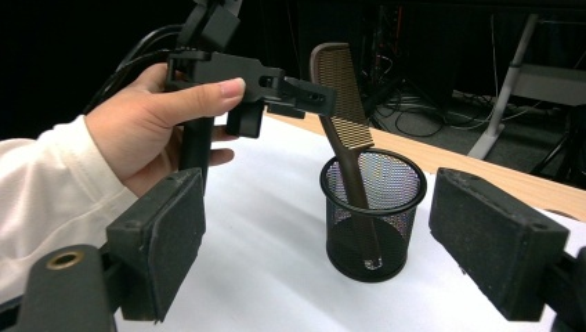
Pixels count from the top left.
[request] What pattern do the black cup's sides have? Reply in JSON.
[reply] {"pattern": "mesh"}
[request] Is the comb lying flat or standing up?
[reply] The comb is standing up, leaning slightly.
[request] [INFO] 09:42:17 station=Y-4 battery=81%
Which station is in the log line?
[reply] Station Y-4
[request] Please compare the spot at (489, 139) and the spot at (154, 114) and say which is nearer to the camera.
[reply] the spot at (154, 114)
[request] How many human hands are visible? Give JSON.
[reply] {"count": 1}
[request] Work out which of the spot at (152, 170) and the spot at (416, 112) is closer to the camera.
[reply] the spot at (152, 170)
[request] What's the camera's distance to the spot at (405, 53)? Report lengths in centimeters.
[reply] 191.7 cm
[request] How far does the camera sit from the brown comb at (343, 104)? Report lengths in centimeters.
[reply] 27.7 cm
